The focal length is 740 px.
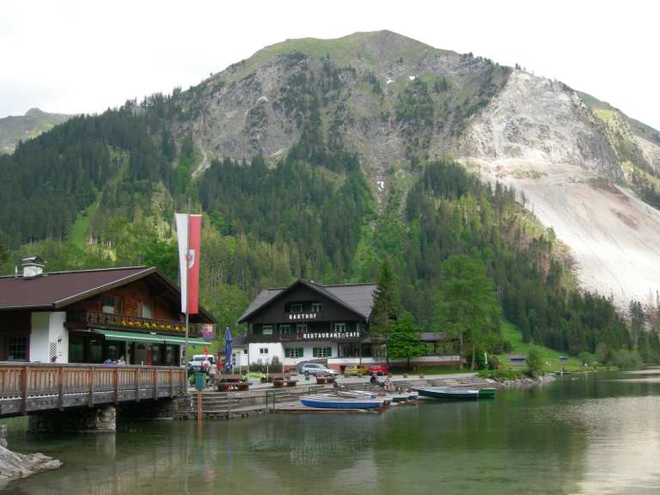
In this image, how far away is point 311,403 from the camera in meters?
50.3

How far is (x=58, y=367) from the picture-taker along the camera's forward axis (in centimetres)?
3147

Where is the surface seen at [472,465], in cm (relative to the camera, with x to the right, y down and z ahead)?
(533, 816, 2772)

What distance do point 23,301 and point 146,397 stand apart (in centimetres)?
974

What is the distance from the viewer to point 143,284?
169ft

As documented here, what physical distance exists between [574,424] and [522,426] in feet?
11.1

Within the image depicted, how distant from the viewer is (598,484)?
2364cm

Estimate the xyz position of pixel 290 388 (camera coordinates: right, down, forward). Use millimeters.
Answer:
(-2973, 10453, 55062)

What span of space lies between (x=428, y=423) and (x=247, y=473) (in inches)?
754

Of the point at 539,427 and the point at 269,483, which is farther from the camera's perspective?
the point at 539,427

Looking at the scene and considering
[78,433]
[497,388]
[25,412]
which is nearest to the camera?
[25,412]

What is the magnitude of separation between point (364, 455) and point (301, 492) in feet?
26.1

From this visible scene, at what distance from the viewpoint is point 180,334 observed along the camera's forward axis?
55.0 m

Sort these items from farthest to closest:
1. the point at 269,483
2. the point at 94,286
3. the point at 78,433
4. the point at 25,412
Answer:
the point at 94,286 > the point at 78,433 > the point at 25,412 > the point at 269,483

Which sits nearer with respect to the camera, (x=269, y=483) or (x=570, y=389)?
(x=269, y=483)

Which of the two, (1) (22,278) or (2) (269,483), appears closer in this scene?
(2) (269,483)

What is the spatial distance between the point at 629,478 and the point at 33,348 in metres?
32.7

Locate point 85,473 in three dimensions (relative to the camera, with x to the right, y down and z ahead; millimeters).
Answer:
(-8584, 7950, 25984)

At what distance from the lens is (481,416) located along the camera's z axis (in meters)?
47.6

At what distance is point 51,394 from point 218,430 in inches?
412

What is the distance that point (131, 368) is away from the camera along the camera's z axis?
125 ft

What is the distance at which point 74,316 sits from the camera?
4400 centimetres

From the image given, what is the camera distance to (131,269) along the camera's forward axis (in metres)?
49.2
